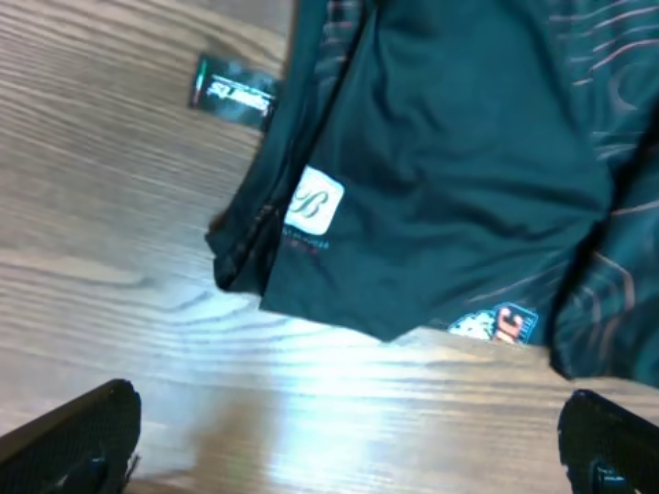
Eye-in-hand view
1. When handing tools across in bottom-to-top image order, which of the black woven label at (234,91) or the white label at (319,191) passes over last?
A: the black woven label
B: the white label
A
2. If you spun the picture half a turn, which of the black woven label at (234,91) or the white label at (319,191) would sit lower in the frame?
A: the white label
B: the black woven label
B
